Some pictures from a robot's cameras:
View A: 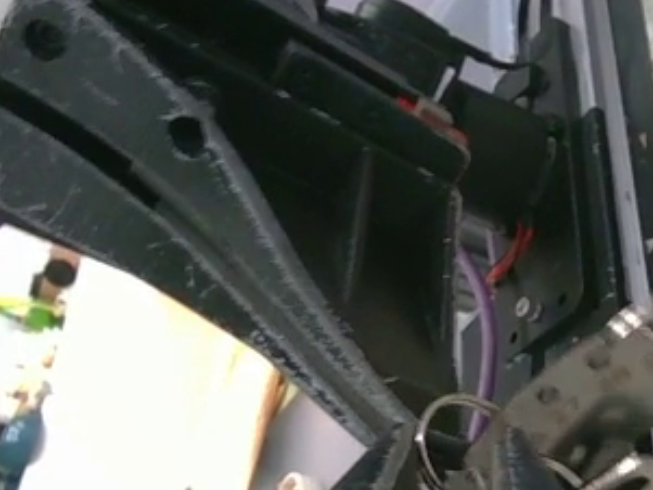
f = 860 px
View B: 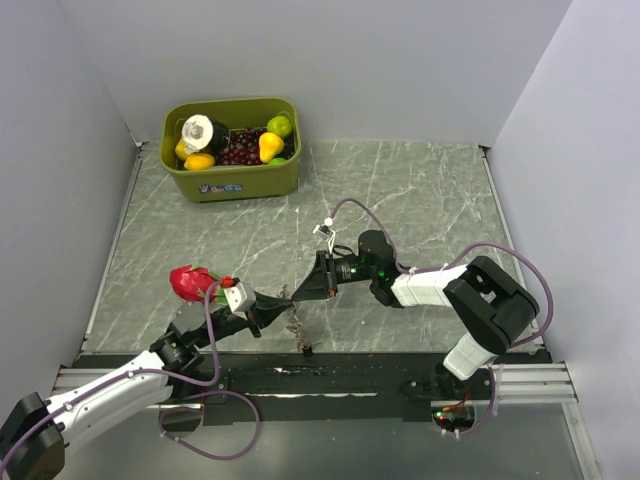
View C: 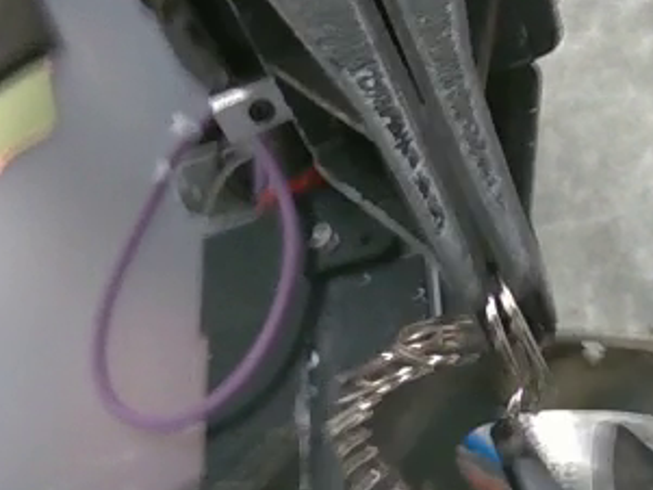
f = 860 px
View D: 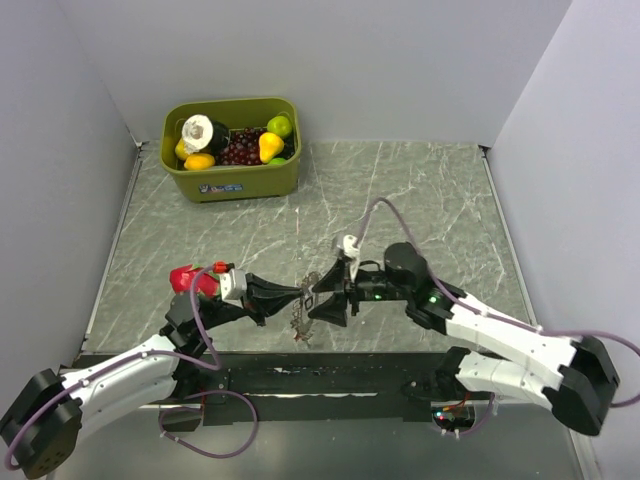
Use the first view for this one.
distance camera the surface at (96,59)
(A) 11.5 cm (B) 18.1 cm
(B)
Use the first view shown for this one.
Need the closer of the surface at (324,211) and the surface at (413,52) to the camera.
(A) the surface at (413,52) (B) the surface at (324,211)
(B)
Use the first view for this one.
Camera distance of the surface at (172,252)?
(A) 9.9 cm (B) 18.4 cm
(B)
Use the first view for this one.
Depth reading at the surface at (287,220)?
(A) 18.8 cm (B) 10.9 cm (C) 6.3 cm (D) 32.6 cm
(A)
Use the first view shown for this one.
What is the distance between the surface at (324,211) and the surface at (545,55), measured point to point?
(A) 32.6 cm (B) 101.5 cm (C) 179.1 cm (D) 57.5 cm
(A)
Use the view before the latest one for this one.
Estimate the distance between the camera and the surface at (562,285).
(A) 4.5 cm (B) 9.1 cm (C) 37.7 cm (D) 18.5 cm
(C)
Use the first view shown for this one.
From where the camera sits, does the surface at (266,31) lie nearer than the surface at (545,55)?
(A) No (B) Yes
(B)
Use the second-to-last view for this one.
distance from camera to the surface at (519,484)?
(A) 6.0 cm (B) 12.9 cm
(B)
